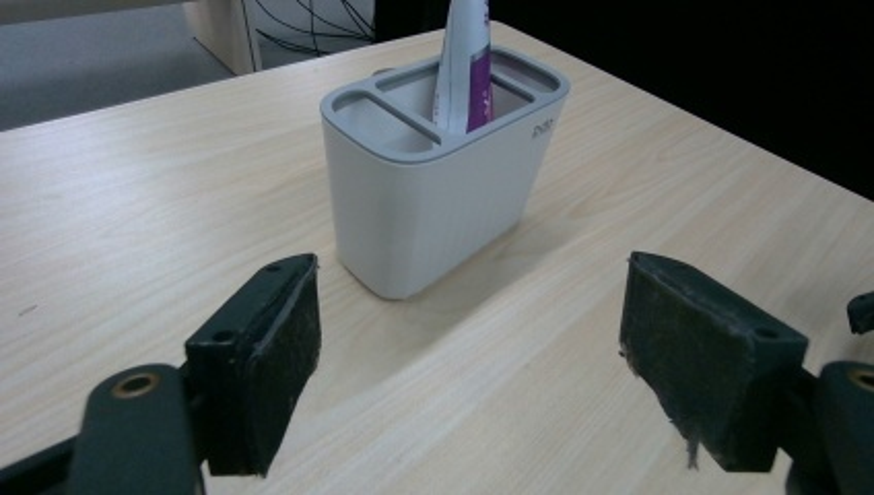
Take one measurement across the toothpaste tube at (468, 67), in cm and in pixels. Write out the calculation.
Actual span ~ 2.9 cm
Opposite edges: (440, 67), (489, 67)
Apparent span = 489 - 440 = 49 px
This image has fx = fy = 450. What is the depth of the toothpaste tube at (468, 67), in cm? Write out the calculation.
Depth = focal length * actual span / apparent span = 450 * 2.9 / 49 = 26.6 cm
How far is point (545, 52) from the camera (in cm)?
60.0
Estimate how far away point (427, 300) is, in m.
0.289
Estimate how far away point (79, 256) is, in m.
0.282
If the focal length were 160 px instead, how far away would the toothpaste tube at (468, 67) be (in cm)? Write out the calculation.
Depth = focal length * actual span / apparent span = 160 * 2.9 / 49 = 9.5 cm
